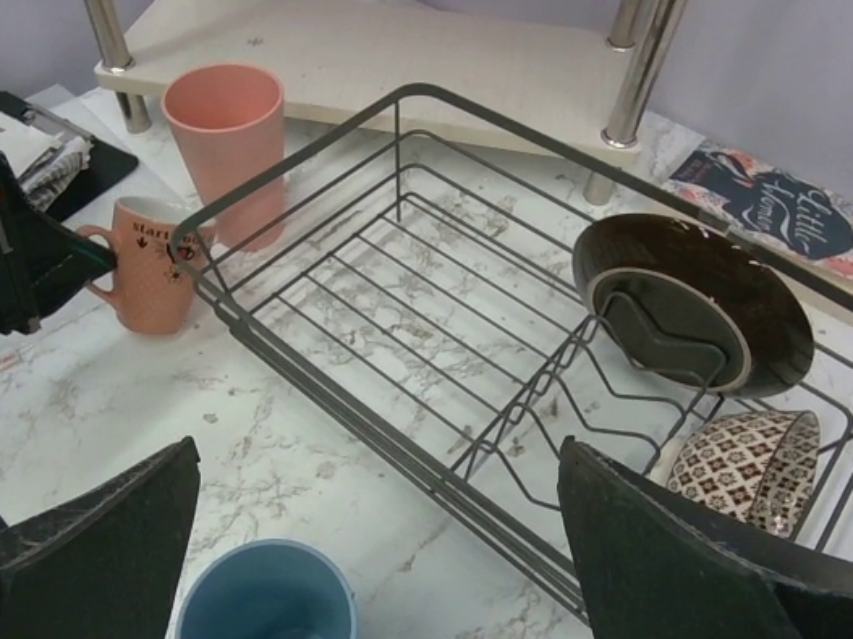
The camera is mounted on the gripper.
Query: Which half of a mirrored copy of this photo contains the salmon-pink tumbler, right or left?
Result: Right.
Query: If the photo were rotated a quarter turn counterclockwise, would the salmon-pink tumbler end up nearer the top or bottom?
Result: Bottom.
